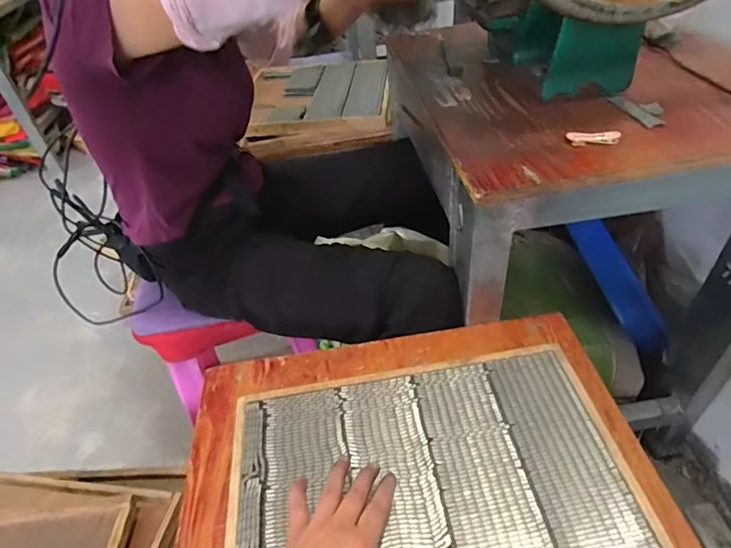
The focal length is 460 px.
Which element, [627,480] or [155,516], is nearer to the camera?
[627,480]

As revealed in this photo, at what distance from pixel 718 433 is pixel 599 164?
2.393 feet

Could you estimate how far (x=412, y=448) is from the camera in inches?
19.58

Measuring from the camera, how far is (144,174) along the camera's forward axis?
61.9cm

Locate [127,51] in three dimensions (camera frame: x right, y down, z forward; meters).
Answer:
(-0.248, -0.232, 0.482)

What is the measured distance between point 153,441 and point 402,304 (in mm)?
836

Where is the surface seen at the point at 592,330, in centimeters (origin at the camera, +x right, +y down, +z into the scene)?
(45.5, 11.3, 93.0)

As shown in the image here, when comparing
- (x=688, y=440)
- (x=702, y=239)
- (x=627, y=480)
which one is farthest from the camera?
(x=688, y=440)

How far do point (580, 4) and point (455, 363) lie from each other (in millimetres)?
414

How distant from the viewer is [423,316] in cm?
64.3

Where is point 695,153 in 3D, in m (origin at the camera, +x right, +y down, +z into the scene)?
(0.369, -0.134, 0.517)

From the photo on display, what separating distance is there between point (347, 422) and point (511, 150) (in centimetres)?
37.3

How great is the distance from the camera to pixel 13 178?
2.16 metres

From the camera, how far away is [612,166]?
0.51 metres

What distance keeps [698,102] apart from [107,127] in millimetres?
750

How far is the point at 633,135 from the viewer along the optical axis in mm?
551

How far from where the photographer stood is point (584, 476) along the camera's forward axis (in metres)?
0.46

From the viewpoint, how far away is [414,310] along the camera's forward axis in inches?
25.18

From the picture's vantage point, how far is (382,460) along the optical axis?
1.607 ft

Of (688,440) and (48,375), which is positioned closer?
(688,440)

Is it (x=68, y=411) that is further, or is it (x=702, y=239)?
(x=68, y=411)

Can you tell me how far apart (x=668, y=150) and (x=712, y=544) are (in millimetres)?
814

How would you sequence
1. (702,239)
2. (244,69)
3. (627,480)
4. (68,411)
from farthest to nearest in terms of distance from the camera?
(68,411)
(702,239)
(244,69)
(627,480)
